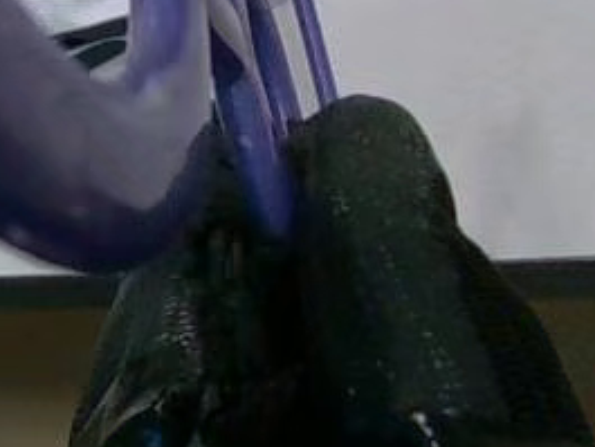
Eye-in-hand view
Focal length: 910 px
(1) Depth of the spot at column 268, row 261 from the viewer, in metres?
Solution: 0.072
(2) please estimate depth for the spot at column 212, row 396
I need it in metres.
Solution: 0.062
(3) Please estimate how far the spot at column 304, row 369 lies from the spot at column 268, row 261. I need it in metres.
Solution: 0.009
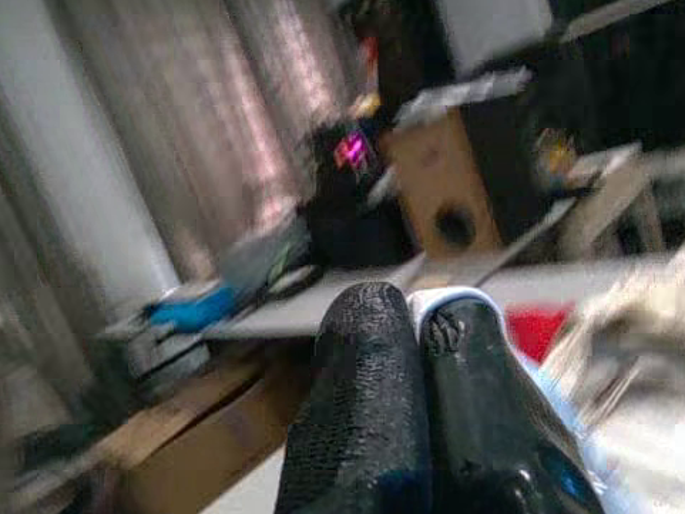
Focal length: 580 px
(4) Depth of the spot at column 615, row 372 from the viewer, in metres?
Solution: 0.539
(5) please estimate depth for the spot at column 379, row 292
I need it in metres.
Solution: 0.090
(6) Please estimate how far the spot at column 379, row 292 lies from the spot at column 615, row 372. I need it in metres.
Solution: 0.527
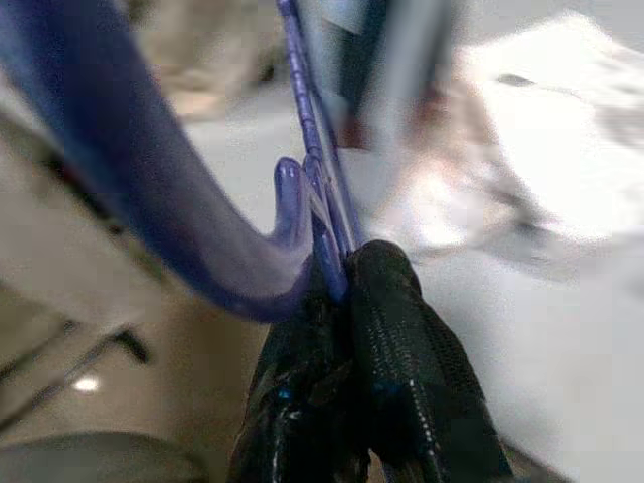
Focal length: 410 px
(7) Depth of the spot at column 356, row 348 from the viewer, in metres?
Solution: 0.064
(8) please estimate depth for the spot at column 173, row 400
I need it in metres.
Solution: 0.841
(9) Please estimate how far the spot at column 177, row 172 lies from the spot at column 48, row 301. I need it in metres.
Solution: 1.036
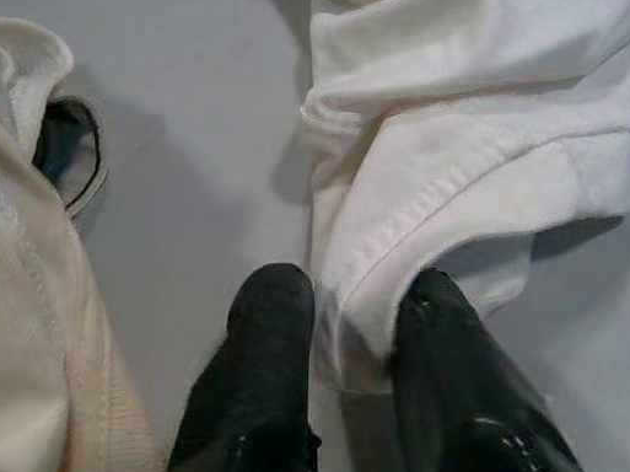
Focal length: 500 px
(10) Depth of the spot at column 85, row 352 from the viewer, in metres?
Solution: 0.116
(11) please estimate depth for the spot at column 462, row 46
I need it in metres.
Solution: 0.111
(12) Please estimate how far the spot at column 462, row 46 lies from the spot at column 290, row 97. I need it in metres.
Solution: 0.071
